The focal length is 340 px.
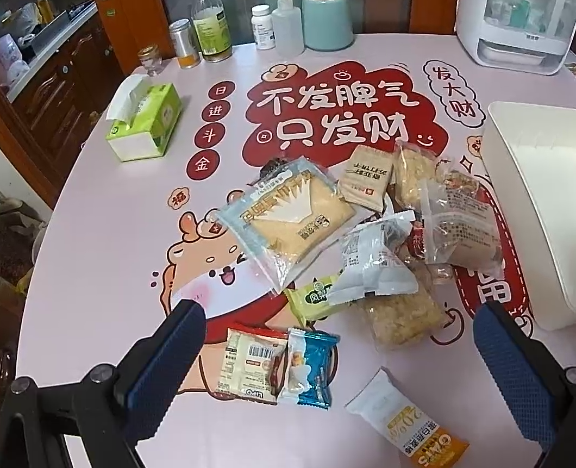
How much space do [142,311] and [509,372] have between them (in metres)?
0.41

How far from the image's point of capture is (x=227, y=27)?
0.64m

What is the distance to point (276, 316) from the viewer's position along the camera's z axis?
368 mm

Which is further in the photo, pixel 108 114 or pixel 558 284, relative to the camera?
pixel 108 114

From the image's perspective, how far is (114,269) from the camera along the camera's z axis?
1.417 feet

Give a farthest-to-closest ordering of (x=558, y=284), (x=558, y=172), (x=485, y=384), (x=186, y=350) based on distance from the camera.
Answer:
(x=558, y=172) → (x=485, y=384) → (x=558, y=284) → (x=186, y=350)

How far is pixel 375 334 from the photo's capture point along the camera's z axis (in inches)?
12.55

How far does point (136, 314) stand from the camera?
1.287 feet

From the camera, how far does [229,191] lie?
1.547 feet

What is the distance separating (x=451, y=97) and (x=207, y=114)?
45.4 cm

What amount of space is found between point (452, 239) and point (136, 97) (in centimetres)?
52.7

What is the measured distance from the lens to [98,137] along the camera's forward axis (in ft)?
2.00

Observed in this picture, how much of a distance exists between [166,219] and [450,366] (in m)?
0.41

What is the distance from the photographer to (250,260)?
41.0 cm

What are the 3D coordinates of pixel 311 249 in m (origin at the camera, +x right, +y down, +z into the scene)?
(0.028, 0.018, 0.403)

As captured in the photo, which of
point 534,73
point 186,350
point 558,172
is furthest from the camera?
point 534,73

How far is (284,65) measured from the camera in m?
0.64

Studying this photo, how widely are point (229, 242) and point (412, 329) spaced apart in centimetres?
24.7

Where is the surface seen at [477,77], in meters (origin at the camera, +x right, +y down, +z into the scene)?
(0.383, -0.321, 0.550)

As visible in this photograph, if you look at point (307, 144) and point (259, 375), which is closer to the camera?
point (259, 375)

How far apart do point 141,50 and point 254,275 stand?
2.122 ft

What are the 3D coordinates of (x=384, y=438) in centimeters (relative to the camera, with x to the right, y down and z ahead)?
(8.8, 20.7, 28.0)

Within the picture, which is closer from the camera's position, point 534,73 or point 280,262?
point 280,262
